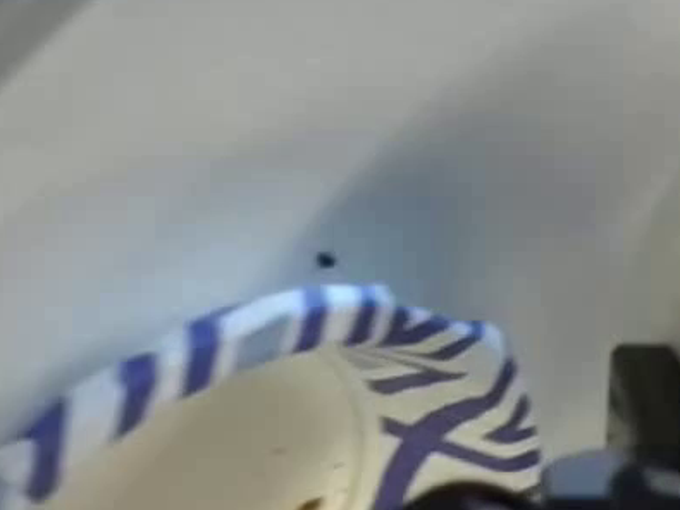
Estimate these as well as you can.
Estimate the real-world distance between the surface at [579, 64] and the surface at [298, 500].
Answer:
11.4 centimetres
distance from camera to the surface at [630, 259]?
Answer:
32.1 centimetres
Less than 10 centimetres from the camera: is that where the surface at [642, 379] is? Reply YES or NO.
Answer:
NO
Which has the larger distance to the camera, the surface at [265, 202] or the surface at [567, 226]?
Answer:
the surface at [567, 226]
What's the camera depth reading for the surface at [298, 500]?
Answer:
28.3 centimetres
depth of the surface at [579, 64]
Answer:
27.0 centimetres
